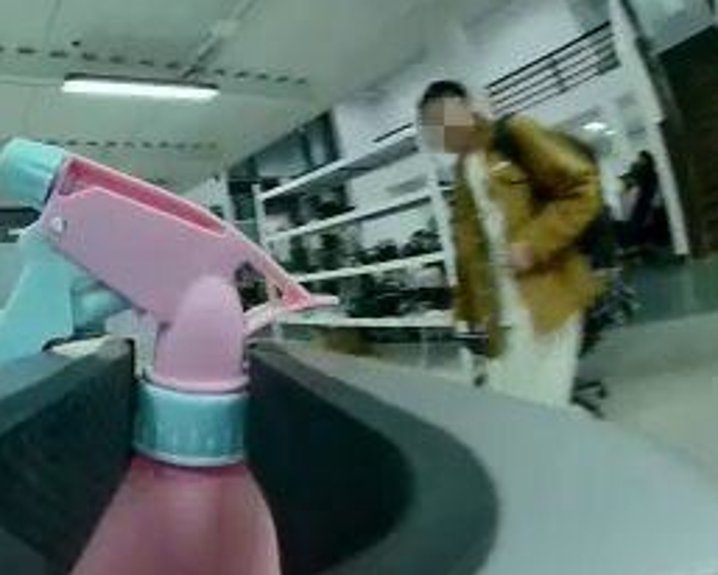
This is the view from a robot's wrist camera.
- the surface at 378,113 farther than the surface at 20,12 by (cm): 269
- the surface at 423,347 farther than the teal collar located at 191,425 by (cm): 343
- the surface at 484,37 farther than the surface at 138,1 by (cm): 235
